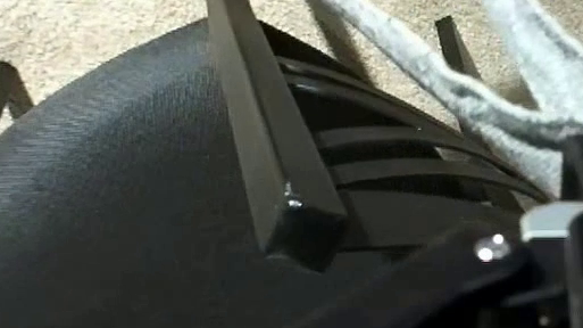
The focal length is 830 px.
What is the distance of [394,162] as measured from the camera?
0.419 metres

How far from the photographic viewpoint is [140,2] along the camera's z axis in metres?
1.178

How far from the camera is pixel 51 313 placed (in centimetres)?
83.6

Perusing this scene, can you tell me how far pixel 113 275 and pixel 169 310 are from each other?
0.066 m

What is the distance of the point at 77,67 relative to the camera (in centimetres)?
122.8

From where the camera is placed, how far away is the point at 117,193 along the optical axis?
77.7 centimetres

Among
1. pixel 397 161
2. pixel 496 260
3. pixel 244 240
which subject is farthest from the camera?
pixel 244 240

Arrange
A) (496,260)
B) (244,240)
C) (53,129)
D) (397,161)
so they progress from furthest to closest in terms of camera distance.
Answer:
(244,240)
(53,129)
(397,161)
(496,260)

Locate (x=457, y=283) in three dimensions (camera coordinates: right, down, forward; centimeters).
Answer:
(2.2, 1.6, 11.0)

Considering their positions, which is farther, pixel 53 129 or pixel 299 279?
pixel 299 279

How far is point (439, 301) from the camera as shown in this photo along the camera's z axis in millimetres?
107

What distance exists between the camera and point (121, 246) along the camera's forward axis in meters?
0.805

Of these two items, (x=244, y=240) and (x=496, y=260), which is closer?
(x=496, y=260)

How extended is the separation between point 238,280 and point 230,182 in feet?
0.358

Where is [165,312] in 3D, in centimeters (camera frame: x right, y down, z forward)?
(-11.5, 14.0, 84.8)

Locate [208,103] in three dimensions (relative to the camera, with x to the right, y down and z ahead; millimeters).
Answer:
(-68, -53, 747)

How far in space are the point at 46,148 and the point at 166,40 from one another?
0.440 feet

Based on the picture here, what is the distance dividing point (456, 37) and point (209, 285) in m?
0.568

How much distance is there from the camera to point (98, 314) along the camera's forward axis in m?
0.842

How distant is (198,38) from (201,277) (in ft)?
0.758

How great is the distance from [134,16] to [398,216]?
89.5 centimetres

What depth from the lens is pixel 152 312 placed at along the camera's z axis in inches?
33.32
